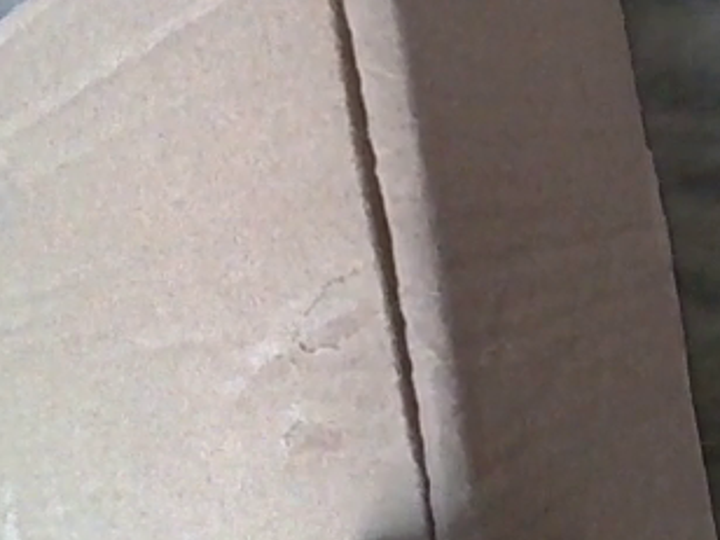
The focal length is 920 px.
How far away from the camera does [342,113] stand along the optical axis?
0.285 feet

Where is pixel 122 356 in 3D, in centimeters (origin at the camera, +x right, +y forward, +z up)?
(-3.1, 12.2, -1.1)

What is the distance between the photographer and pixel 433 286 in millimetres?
82

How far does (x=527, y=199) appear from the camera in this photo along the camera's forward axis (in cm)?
9.3

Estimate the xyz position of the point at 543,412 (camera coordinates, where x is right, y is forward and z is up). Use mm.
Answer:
(18, 89, -14)

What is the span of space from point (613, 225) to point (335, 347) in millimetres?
38

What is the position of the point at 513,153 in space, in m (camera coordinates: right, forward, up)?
(0.016, 0.092, 0.012)

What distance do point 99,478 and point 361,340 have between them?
2.38 inches

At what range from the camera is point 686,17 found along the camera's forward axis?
0.11m

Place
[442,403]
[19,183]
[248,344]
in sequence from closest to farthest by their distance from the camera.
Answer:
[442,403], [248,344], [19,183]

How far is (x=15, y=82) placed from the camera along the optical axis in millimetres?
137

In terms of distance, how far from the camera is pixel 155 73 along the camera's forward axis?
11.0 centimetres

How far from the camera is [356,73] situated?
0.284 ft

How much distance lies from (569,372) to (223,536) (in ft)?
0.15

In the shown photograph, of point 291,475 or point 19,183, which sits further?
point 19,183

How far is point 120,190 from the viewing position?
0.389 feet

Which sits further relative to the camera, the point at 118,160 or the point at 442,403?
the point at 118,160

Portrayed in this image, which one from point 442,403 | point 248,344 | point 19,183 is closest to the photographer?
point 442,403

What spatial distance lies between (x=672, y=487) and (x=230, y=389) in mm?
54

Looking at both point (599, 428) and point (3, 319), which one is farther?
point (3, 319)

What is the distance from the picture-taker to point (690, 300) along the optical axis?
11.6cm

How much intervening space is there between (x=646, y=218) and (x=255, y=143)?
0.05 m

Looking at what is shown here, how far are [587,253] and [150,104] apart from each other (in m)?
0.05
